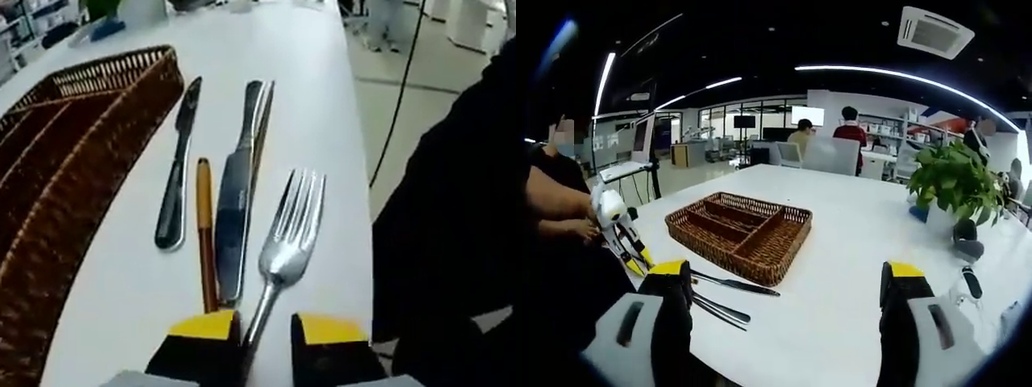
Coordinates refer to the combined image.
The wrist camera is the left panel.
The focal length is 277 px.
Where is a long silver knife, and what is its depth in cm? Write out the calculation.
Position in the image: (238, 196)
Endpoints: (219, 189), (252, 194)
Size in pixels = sqrt((252 - 219)^2 + (194 - 189)^2) = 33 px
Actual size ≈ 2.1 cm
Depth = focal length * actual size / size in pixels = 277 * 2.1 / 33 = 17.6 cm
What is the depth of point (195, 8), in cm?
64.2
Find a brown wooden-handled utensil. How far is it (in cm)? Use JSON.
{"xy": [208, 243], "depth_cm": 15.0}
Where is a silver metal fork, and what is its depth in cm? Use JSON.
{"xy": [285, 230], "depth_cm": 15.2}
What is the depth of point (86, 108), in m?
0.22
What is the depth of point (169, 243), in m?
0.15
